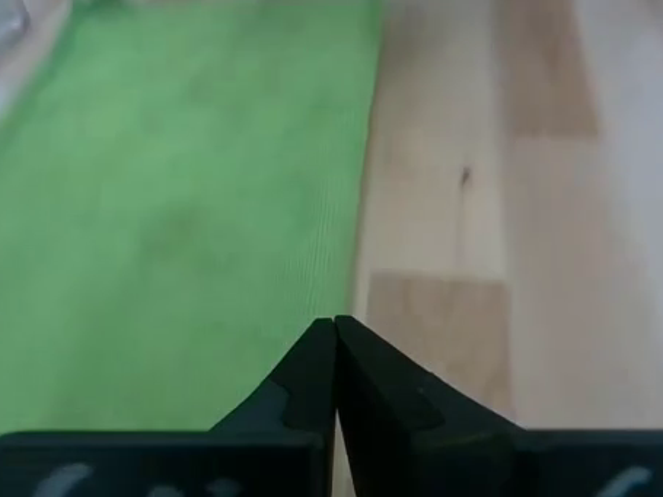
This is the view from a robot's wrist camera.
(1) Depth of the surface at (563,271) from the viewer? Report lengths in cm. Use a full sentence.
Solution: The estimated depth of the surface at (563,271) from the camera is 17.5 cm.
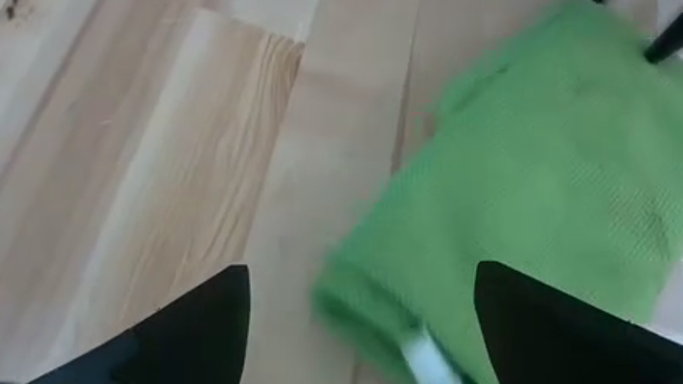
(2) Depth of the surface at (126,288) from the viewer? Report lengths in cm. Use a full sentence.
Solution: The estimated depth of the surface at (126,288) from the camera is 14.5 cm.
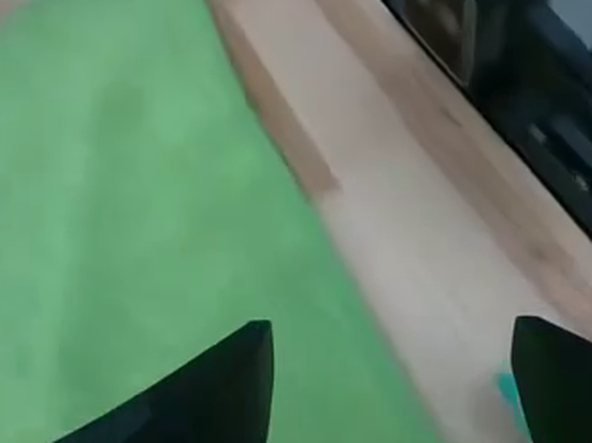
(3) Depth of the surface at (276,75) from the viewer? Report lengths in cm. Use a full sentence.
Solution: The estimated depth of the surface at (276,75) from the camera is 23.6 cm.
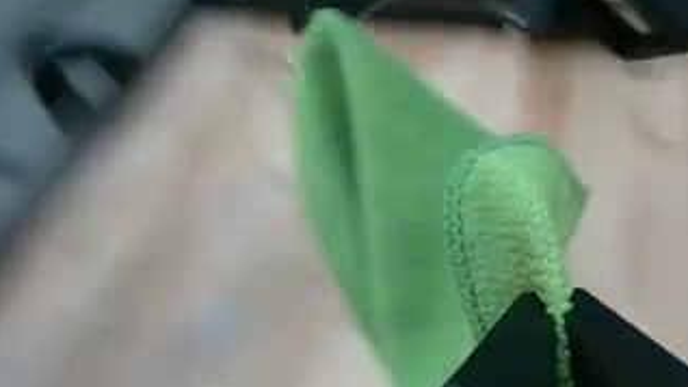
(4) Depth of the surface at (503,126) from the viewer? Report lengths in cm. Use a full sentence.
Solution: The estimated depth of the surface at (503,126) from the camera is 53.3 cm.
